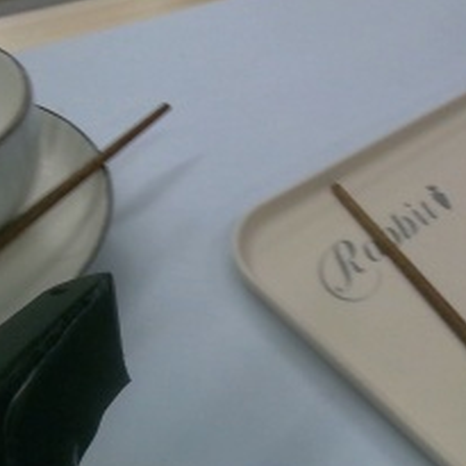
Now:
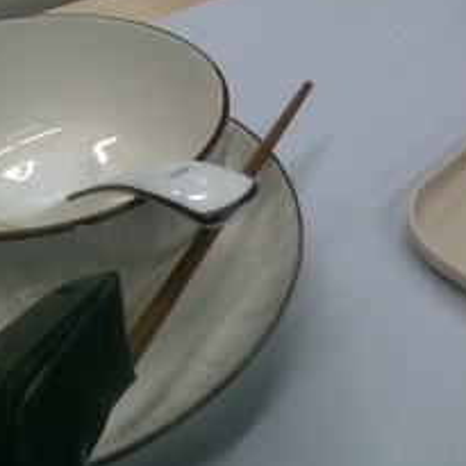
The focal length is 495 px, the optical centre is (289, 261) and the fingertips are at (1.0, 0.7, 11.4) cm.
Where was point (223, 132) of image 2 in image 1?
[20, 137]
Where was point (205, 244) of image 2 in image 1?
out of view
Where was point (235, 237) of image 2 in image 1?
[64, 242]
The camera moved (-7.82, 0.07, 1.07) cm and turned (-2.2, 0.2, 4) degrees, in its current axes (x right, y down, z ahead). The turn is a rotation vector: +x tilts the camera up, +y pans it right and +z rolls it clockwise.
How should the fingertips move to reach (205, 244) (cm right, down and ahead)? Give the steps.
Match in image 1: out of view, so can't triangulate
Depth ≈ 16.5 cm
Right of the camera = (x − centre x) × depth ÷ focal length = (205 − 289) × 16.5 ÷ 495 = -2.8 cm
Down from the camera = (y − centre y) × depth ÷ focal length = (244 − 261) × 16.5 ÷ 495 = -0.6 cm
Offset = (right, down, depth) − fingertips = (-2.8, -0.6, 16.5) − (1.0, 0.7, 11.4) = (-3.8, -1.3, 5.1) cm
If I closed now, would that point be between the fingertips? no
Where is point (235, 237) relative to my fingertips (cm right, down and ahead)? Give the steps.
Match in image 1: (64, 242)
Lens distortion: small
Without the rotation = (64, 242) rotated by (2.2, -0.2, -4) degrees = (60, 239)
Parallax in x = 60 − 235 = -175 px
Pixels from centre = 60 − 289 = -229 px
Depth = (focal length × move right − pixels from centre × move ahead) ÷ parallax = (495 × (-7.82) − (-229) × 1.07) ÷ (-175) = (-3870.9 − (-245.03)) ÷ (-175) = -3625.87 ÷ (-175) = 20.7 cm
Right of the camera = (x − centre x) × depth ÷ focal length = (235 − 289) × 20.7 ÷ 495 = -2.3 cm
Down from the camera = (y − centre y) × depth ÷ focal length = (237 − 261) × 20.7 ÷ 495 = -1.0 cm
Offset = (right, down, depth) − fingertips = (-2.3, -1.0, 20.7) − (1.0, 0.7, 11.4) = (-3.3, -1.7, 9.3) cm
If I closed now, would that point be between the fingertips? no
